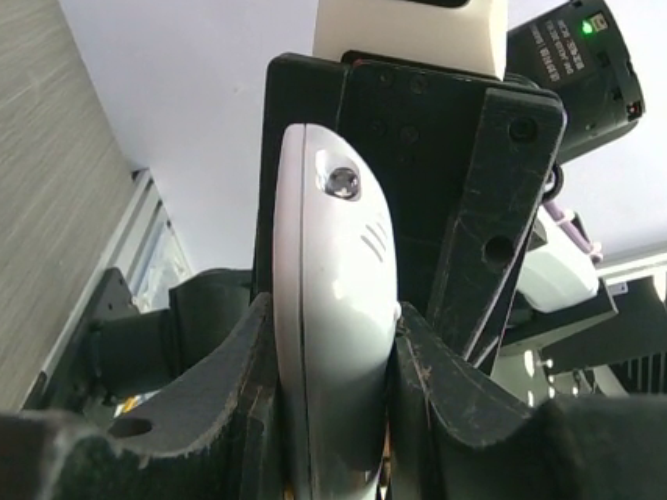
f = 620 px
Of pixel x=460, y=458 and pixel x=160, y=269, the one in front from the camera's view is pixel x=460, y=458.
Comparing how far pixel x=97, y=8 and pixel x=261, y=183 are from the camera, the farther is pixel x=97, y=8.
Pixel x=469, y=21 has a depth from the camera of 0.17 metres.
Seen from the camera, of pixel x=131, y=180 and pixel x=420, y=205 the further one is pixel x=131, y=180.
